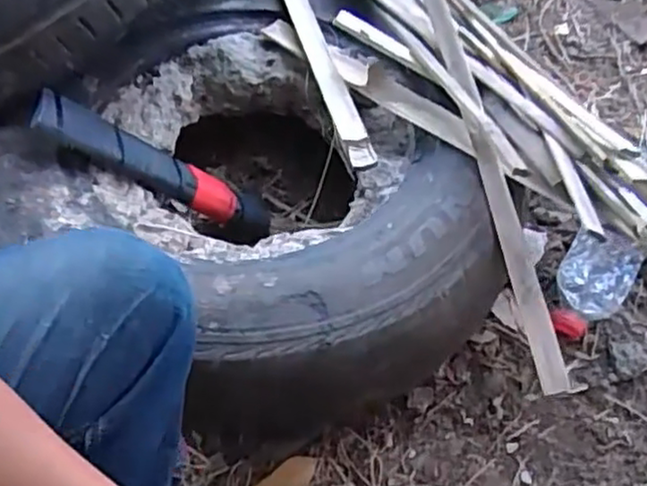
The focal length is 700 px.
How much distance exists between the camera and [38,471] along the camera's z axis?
37.8cm

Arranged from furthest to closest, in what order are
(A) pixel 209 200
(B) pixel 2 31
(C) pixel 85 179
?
(A) pixel 209 200 > (C) pixel 85 179 > (B) pixel 2 31

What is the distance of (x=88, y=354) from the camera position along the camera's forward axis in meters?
0.441

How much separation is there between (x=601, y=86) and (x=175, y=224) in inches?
29.22

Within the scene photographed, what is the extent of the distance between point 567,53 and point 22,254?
3.125 feet

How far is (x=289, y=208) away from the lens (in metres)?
0.911

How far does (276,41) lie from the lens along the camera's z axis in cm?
86.2

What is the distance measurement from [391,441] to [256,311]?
251 mm

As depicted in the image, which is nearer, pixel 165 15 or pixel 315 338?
pixel 315 338

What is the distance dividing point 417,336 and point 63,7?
43.5 cm

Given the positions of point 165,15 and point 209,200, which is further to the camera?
point 165,15

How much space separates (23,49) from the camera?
0.680 metres

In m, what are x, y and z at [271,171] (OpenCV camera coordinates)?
(-0.070, -0.096, 0.940)

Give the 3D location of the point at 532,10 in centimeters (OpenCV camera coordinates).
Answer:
(36.0, -40.0, 120.3)

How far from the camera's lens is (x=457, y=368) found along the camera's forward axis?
775 millimetres

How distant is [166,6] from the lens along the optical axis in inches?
34.66

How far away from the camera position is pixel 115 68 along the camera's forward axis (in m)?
0.828

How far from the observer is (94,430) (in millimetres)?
450

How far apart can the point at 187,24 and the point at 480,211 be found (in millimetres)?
472

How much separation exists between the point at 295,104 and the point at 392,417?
0.393 m

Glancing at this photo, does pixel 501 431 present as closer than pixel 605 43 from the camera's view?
Yes

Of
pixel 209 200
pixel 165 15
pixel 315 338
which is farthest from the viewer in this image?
pixel 165 15

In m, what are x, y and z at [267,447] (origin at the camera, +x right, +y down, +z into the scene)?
(-0.060, 0.218, 0.738)
